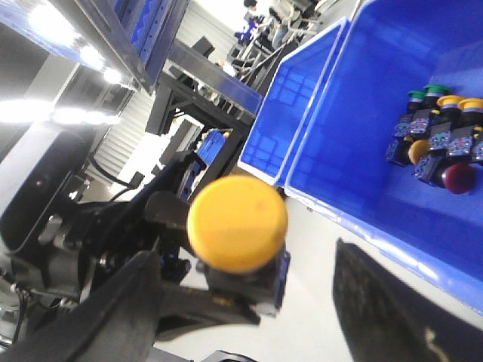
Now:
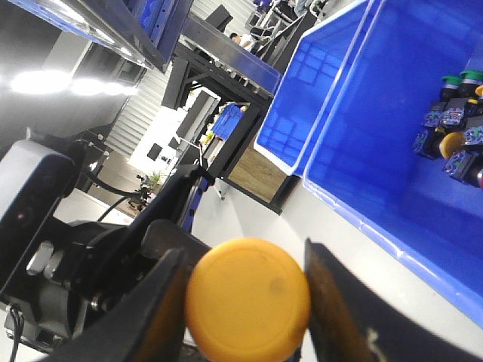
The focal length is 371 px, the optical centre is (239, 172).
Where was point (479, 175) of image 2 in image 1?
[443, 175]
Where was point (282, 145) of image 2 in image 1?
[265, 162]
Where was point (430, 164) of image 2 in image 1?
[401, 170]
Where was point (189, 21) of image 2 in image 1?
[175, 47]
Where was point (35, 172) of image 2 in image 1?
[55, 146]
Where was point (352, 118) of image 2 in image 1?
[329, 129]
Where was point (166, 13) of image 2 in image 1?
[153, 39]
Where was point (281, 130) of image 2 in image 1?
[263, 148]
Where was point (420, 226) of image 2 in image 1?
[395, 228]
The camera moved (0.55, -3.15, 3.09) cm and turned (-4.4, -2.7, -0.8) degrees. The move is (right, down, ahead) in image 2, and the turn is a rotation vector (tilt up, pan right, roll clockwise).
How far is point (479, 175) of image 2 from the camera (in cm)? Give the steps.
Match in image 1: (443, 175)
Lens distortion: small
With the camera's turn undone = (443, 175) rotated by (4.4, 2.7, 0.8) degrees = (467, 149)
Disparity in y = 149 - 175 = -26 px
Pixels from centre = 149 - 172 = -23 px
Depth = (focal length · move down - pixels from centre · move ahead) / disparity = (371 · (-3.15) - (-23) · 3.09) / (-26) = (-1168.65 - (-71.07)) / (-26) = -1097.58 / (-26) = 42.2 cm
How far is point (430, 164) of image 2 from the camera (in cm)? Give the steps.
Match in image 1: (401, 170)
Lens distortion: small
With the camera's turn undone = (401, 170) rotated by (4.4, 2.7, 0.8) degrees = (423, 144)
Disparity in y = 144 - 164 = -20 px
Pixels from centre = 144 - 172 = -28 px
Depth = (focal length · move down - pixels from centre · move ahead) / disparity = (371 · (-3.15) - (-28) · 3.09) / (-20) = (-1168.65 - (-86.52)) / (-20) = -1082.13 / (-20) = 54.1 cm
